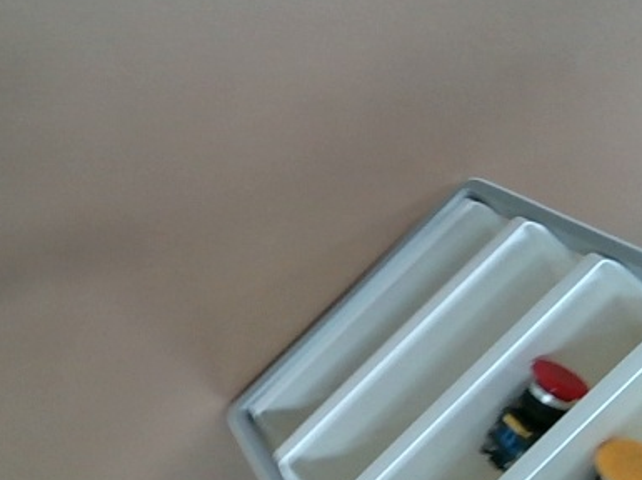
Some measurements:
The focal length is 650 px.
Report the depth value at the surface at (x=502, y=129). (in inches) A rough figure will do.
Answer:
22
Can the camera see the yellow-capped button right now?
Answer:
yep
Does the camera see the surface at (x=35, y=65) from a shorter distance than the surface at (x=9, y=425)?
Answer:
yep
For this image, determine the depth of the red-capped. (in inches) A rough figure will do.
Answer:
17
